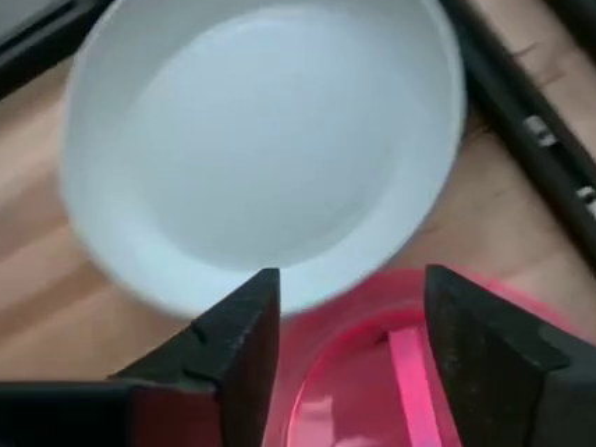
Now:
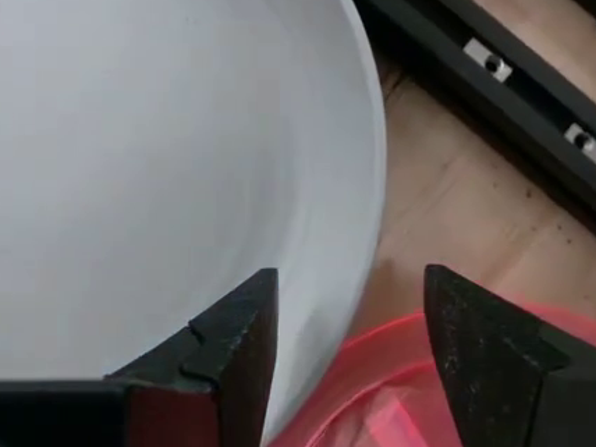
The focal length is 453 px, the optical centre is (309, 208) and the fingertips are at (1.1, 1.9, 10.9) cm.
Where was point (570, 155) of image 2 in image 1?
[577, 205]
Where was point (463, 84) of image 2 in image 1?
[516, 140]
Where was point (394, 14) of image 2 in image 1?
[488, 89]
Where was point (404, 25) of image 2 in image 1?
[491, 95]
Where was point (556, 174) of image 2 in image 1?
[569, 219]
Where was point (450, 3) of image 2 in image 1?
[527, 91]
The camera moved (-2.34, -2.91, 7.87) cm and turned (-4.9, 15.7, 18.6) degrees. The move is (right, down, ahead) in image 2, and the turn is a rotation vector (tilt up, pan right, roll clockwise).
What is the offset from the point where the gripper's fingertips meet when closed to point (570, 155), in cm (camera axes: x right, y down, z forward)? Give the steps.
Same point in image 1: (577, 205)
Lens distortion: small
With the camera's turn undone = (577, 205) rotated by (4.9, -15.7, -18.6) degrees = (414, 111)
Disparity in x = 414 − 570 = -156 px
Pixels from centre = 414 − 309 = 105 px
Depth = (focal length × move right − pixels from centre × move ahead) / disparity = (453 × (-2.34) − 105 × 7.87) / (-156) = (-1060.02 − 826.35) / (-156) = -1886.37 / (-156) = 12.1 cm
Right of the camera = (x − centre x) × depth / focal length = (570 − 309) × 12.1 / 453 = 7.0 cm
Down from the camera = (y − centre y) × depth / focal length = (155 − 208) × 12.1 / 453 = -1.4 cm
Offset = (right, down, depth) − fingertips = (7.0, -1.4, 12.1) − (1.1, 1.9, 10.9) = (5.9, -3.3, 1.2) cm
Would closing now pinch that exact spot? no
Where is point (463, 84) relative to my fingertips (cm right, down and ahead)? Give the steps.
Same point in image 1: (516, 140)
Lens distortion: small
With the camera's turn undone = (516, 140) rotated by (4.9, -15.7, -18.6) degrees = (348, 66)
Disparity in x = 348 − 463 = -115 px
Pixels from centre = 348 − 309 = 39 px
Depth = (focal length × move right − pixels from centre × move ahead) / disparity = (453 × (-2.34) − 39 × 7.87) / (-115) = (-1060.02 − 306.93) / (-115) = -1366.95 / (-115) = 11.9 cm
Right of the camera = (x − centre x) × depth / focal length = (463 − 309) × 11.9 / 453 = 4.0 cm
Down from the camera = (y − centre y) × depth / focal length = (84 − 208) × 11.9 / 453 = -3.3 cm
Offset = (right, down, depth) − fingertips = (4.0, -3.3, 11.9) − (1.1, 1.9, 10.9) = (2.9, -5.2, 1.0) cm
Would closing now pinch that exact spot? no
